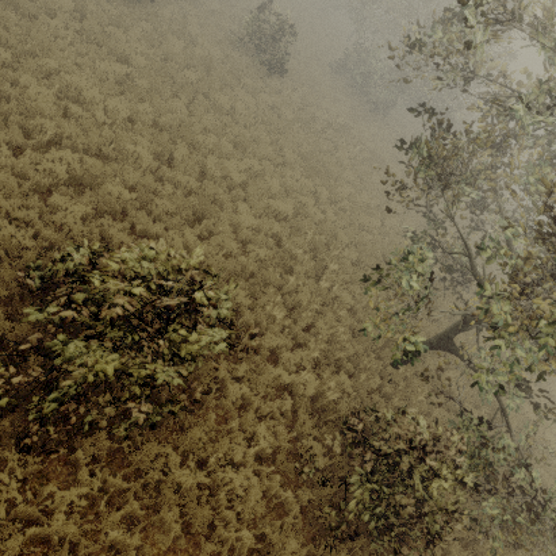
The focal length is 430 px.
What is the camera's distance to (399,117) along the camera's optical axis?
3306cm

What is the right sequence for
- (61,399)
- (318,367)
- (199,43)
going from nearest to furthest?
(61,399)
(318,367)
(199,43)

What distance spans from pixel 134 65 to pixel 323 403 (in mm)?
12031

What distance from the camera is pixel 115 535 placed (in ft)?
20.1

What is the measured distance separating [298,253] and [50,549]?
8.09 m

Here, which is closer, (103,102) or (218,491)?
(218,491)

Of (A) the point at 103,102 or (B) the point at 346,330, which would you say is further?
(A) the point at 103,102

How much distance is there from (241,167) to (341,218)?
4408 millimetres

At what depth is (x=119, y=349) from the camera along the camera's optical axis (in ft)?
19.0

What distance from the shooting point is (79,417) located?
7.01 metres

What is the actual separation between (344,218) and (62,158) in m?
9.07

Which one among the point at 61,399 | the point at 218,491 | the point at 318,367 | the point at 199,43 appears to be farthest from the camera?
the point at 199,43

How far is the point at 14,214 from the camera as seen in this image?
27.5ft

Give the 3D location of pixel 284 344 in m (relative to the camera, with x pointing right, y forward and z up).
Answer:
(0.23, 10.15, -1.52)

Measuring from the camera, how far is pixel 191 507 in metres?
6.81

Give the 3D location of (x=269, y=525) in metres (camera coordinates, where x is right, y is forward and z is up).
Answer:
(-0.08, 7.47, -4.16)

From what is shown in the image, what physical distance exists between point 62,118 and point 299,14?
29.2 m

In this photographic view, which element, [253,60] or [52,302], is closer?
[52,302]

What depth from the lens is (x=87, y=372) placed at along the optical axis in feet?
18.3

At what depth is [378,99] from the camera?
2674 cm

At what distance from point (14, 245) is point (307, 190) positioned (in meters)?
9.39

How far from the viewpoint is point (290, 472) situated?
327 inches

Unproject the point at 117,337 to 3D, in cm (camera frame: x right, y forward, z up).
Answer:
(-193, 570, -73)
